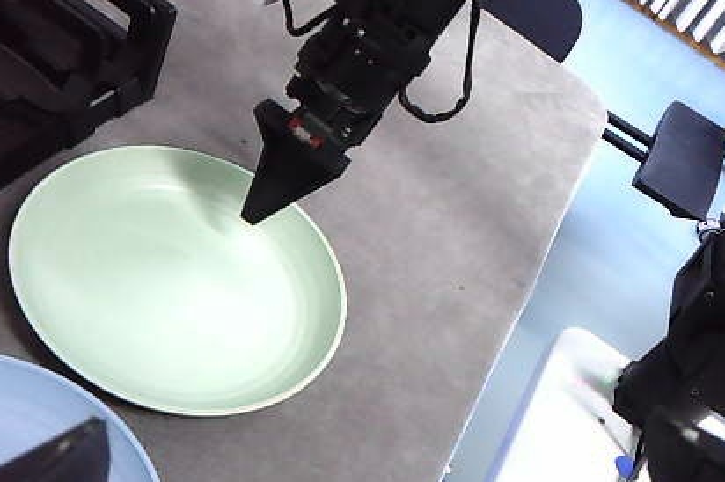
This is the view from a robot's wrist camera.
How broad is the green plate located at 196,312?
199 mm.
